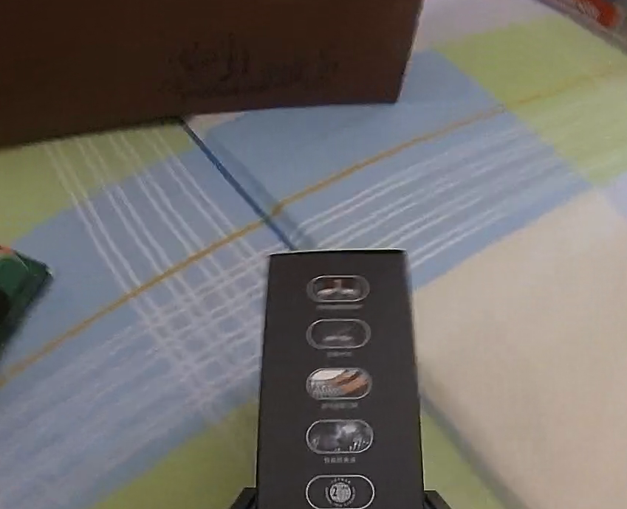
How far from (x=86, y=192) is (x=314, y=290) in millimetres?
183

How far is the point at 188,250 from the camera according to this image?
0.839 ft

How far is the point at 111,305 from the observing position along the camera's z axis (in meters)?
0.236

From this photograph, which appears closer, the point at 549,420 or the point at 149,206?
the point at 549,420

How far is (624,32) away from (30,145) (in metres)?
0.444

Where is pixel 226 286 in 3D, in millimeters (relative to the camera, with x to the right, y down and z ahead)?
(-39, 14, 245)

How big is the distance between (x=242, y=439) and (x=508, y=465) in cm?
11.0

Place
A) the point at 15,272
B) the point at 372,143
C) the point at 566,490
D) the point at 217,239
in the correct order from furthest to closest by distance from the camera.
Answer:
1. the point at 372,143
2. the point at 217,239
3. the point at 15,272
4. the point at 566,490

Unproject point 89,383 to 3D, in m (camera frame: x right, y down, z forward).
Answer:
(-0.095, 0.051, 0.215)

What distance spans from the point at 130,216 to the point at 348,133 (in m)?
0.125

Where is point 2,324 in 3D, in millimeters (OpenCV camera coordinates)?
(-137, 24, 215)

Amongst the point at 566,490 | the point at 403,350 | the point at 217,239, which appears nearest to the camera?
the point at 403,350

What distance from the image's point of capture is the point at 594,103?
0.345 metres

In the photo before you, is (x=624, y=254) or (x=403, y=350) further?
(x=624, y=254)

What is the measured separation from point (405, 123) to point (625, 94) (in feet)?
0.630

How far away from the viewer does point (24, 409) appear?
20.5 centimetres

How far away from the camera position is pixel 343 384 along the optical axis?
0.410 ft

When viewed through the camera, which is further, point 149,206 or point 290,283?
point 149,206

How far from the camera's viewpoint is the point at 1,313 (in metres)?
0.211

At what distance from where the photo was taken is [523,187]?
0.954 feet

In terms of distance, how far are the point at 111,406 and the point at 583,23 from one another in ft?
1.484

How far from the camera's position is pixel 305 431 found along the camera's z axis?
11.8 cm

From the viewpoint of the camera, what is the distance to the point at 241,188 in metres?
0.277
